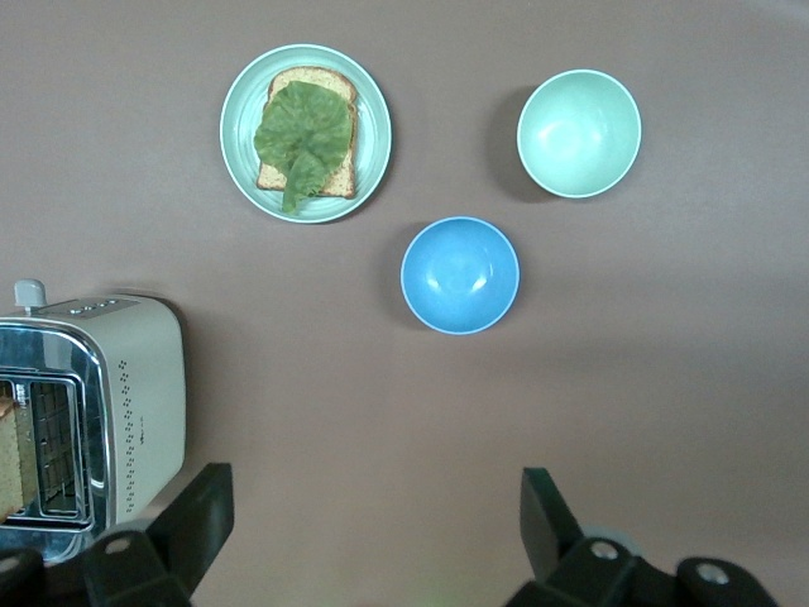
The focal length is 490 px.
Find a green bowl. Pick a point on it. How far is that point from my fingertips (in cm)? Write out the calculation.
Where the fingertips would meet: pixel (377, 494), depth ≈ 16.4 cm
Green bowl: pixel (579, 120), depth ≈ 57.1 cm
Ahead = object depth - fingertip depth = 57.1 - 16.4 = 40.7 cm
Right of the fingertips ≈ 21.1 cm
Down from the fingertips ≈ -28.3 cm
Distance = √(ahead² + right² + down²) = √(40.7² + 21.1² + (-28.3)²) = 53.9 cm
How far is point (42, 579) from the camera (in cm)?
9.9
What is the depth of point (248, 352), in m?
0.64
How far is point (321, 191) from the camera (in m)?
0.58
